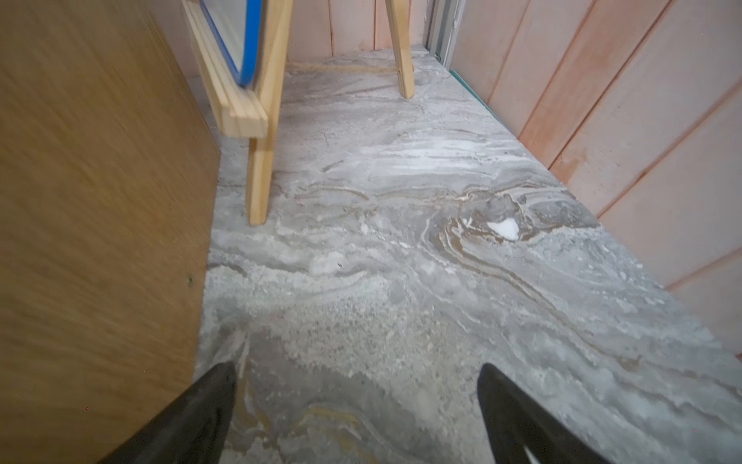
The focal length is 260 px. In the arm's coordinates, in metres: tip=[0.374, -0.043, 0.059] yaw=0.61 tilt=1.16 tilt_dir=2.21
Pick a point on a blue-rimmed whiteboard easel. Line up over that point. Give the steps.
Blue-rimmed whiteboard easel: at (257, 100)
Going straight down, the gripper lands at: (363, 401)
Offset right in the image ~ -0.058 m
Offset up in the image ~ 0.126 m
Image right, in the arm's axes = (cos(yaw), sin(yaw)) = (cos(0.61), sin(0.61)) = (0.820, 0.573)
Image up, in the arm's axes = (-sin(yaw), cos(yaw)) = (-0.573, 0.820)
Move = offset right * image right + offset up * image up = -0.058 * (0.820, 0.573) + 0.126 * (-0.573, 0.820) = (-0.120, 0.070) m
Target = tip + move = (0.374, -0.043) + (-0.120, 0.070) = (0.254, 0.027) m
Length of the move = sqrt((-0.120)**2 + 0.070**2) = 0.139 m
Lined up to begin with (within 0.02 m)? 0.139 >= 0.02, so no
